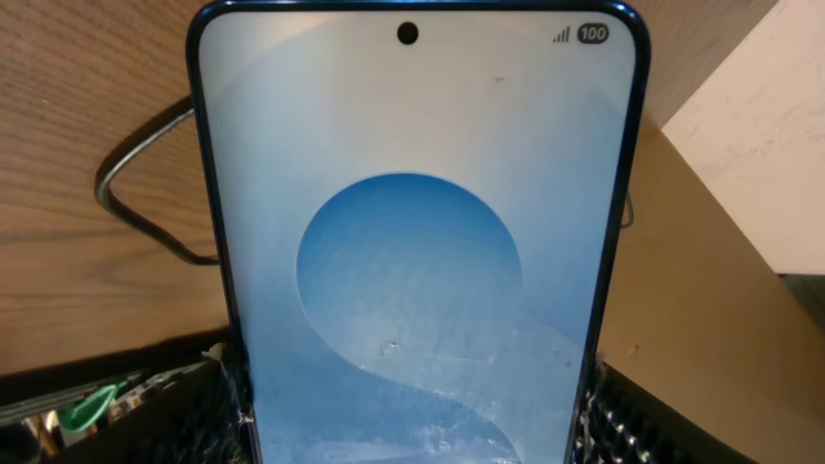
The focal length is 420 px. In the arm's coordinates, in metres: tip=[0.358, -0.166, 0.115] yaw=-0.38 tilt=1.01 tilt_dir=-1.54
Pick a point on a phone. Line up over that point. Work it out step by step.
Phone: at (419, 124)
Spot straight below the gripper: (412, 380)
Gap right in the image ≈ 0.025 m
Gap up in the image ≈ 0.035 m
Image right, in the arm's axes = (cos(yaw), sin(yaw)) = (cos(-0.38), sin(-0.38)) = (0.929, -0.371)
Image up, in the arm's axes = (-sin(yaw), cos(yaw)) = (0.371, 0.929)
Move = gap right × image right + gap up × image up = 0.025 × (0.929, -0.371) + 0.035 × (0.371, 0.929) = (0.036, 0.023) m
Target = tip + move = (0.358, -0.166) + (0.036, 0.023) = (0.394, -0.143) m
Length of the move = √(0.036² + 0.023²) = 0.043 m
Lined up before the move (within 0.02 m)? 0.043 ≥ 0.02, so no
